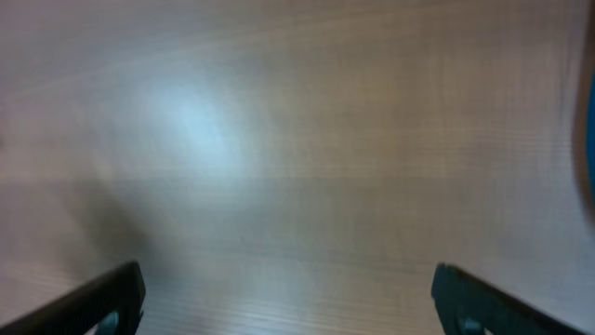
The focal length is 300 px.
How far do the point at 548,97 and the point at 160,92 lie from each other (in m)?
0.367

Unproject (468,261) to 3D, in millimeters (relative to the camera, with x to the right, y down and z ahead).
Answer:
(143, 79, 247)

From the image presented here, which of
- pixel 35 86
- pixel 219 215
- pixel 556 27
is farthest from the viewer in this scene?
pixel 35 86

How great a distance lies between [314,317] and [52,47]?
1.540ft

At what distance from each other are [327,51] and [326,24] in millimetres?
25

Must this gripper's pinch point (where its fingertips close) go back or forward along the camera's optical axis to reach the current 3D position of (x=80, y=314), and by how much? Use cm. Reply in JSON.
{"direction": "back", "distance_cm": 2.8}

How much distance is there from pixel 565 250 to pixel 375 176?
0.494 feet

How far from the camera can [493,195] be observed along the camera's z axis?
24.0 centimetres

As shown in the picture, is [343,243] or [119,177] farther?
[119,177]

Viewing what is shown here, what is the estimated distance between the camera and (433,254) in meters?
0.255

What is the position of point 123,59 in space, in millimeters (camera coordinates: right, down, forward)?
(-206, -129, 359)

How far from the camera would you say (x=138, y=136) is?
353 millimetres

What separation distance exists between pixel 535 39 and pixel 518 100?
0.156 feet

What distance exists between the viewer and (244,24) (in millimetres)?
307

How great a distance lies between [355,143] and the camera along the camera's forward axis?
0.898ft

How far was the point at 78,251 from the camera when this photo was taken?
389mm

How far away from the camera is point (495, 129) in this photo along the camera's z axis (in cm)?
23.9

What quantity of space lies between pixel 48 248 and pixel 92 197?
11.1 cm

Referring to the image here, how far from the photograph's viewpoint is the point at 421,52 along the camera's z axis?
0.255m

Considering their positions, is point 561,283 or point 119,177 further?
point 119,177

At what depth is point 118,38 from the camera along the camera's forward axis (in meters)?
0.361

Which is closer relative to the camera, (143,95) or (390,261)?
(390,261)

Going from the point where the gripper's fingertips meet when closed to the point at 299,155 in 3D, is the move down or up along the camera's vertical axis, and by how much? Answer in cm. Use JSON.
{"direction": "up", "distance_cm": 4.5}

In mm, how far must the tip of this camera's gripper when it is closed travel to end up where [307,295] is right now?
217

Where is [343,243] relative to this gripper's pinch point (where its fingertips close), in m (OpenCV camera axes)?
(0.045, 0.036, 0.184)

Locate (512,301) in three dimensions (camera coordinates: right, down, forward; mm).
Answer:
(49, 31, 67)

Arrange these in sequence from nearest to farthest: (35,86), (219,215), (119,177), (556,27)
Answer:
(556,27)
(219,215)
(119,177)
(35,86)
